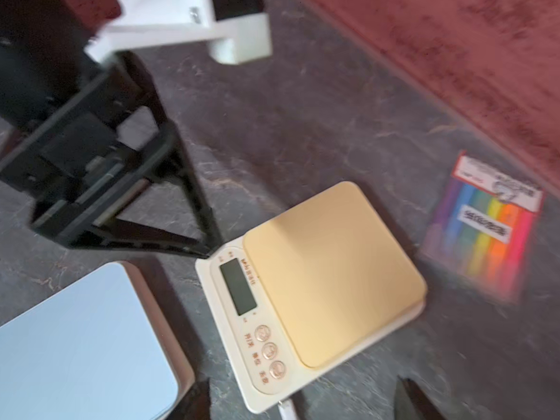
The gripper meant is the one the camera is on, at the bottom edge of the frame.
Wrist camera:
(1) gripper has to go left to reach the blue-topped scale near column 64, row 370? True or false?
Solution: true
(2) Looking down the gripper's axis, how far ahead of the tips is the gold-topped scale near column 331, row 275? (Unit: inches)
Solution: approx. 6.7 inches
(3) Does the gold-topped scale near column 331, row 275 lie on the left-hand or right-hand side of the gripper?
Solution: right
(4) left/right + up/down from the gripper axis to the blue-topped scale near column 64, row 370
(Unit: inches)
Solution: left 7.0 inches, down 4.6 inches
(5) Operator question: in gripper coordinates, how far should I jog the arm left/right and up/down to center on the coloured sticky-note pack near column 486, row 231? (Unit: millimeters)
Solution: right 186 millimeters, down 66 millimeters
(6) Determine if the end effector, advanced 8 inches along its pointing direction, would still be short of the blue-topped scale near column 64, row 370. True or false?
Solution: false
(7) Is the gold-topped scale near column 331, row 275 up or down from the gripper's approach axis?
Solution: down
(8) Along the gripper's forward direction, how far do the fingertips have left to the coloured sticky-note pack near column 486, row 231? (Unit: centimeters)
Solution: approx. 22.2 centimeters
